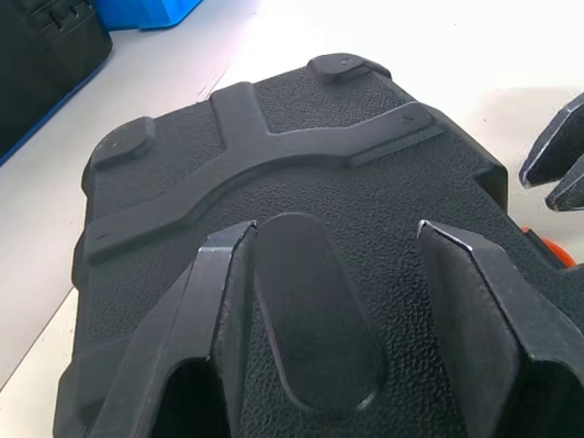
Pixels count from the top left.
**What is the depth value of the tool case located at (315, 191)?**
14.2 cm

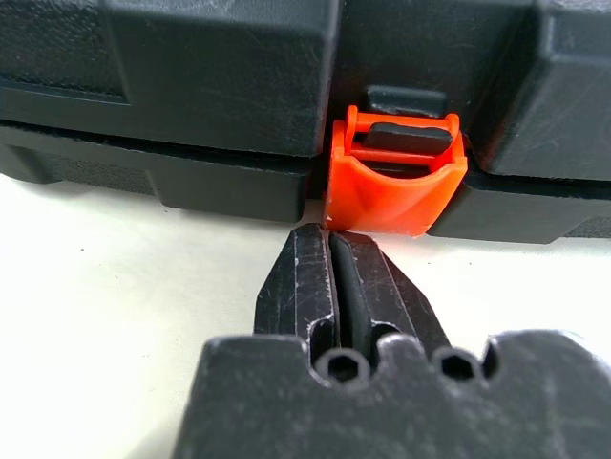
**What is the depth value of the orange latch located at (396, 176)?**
7.6 cm

